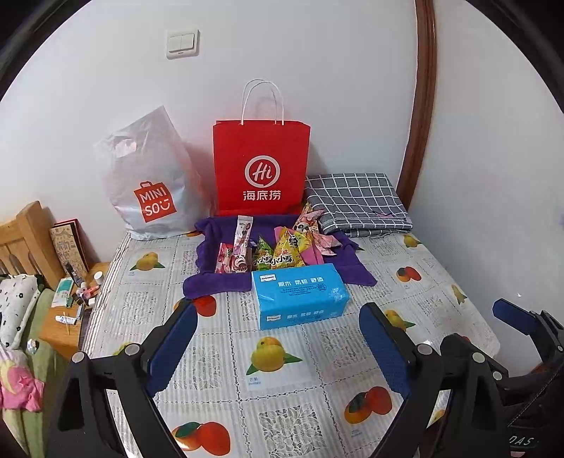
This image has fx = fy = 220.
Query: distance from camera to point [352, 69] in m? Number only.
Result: 0.473
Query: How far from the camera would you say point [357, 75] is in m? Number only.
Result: 0.487
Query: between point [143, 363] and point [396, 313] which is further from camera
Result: point [396, 313]
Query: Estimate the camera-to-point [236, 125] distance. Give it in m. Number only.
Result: 0.419
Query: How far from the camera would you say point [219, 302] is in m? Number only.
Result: 0.385
